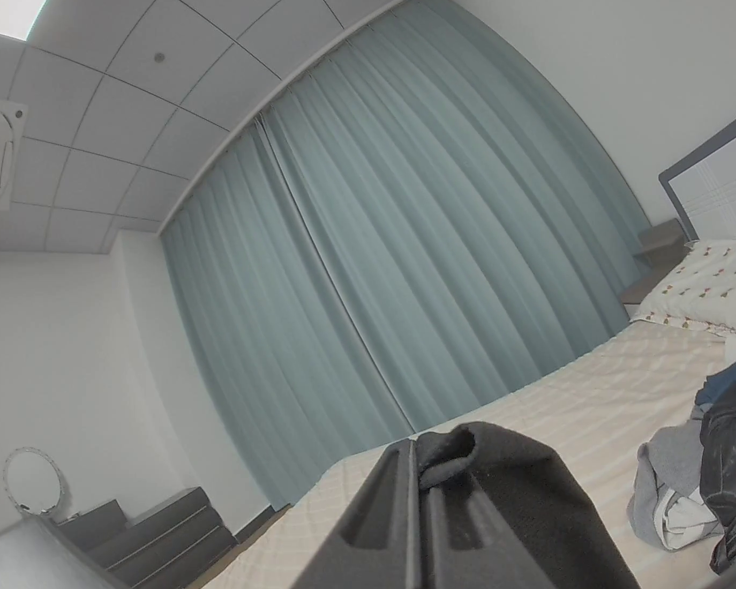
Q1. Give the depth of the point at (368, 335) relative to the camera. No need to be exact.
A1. 162 cm

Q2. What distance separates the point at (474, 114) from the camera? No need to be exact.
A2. 132 cm

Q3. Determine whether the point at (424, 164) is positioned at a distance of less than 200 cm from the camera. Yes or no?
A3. Yes

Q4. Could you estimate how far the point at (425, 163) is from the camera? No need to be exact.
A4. 145 cm

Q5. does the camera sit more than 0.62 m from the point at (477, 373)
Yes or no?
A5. Yes

